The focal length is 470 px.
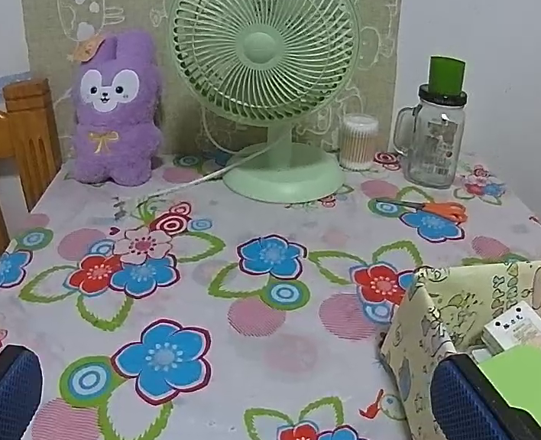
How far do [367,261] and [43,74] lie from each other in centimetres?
56.7

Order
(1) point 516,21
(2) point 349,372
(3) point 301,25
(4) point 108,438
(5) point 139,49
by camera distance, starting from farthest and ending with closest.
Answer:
(1) point 516,21 > (5) point 139,49 > (3) point 301,25 > (2) point 349,372 > (4) point 108,438

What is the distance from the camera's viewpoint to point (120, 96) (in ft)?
2.029

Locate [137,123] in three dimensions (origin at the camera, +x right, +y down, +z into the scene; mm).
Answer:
(-187, -136, 637)

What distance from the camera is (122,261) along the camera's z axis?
50.0 cm

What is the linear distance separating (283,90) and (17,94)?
16.71 inches

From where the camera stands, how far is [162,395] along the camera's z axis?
348 mm

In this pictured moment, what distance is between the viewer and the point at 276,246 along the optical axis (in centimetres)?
53.4

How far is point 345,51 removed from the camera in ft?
1.637

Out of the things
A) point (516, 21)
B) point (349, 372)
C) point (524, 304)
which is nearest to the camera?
point (524, 304)

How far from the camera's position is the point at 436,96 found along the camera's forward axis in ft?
2.021

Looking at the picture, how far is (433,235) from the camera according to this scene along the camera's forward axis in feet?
1.840

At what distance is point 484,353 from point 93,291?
0.371 metres

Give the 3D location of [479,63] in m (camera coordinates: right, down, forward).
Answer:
(0.370, -0.271, 0.736)

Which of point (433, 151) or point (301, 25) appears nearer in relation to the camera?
point (301, 25)

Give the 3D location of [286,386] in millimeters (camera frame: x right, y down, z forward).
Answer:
(14, 133, 362)

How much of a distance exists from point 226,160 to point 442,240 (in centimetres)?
35.7

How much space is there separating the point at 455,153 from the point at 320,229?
0.252 m

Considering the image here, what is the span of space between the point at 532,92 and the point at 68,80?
0.826m

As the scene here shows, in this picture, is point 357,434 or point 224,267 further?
point 224,267

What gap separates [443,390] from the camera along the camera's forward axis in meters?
0.104

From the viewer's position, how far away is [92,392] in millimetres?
344
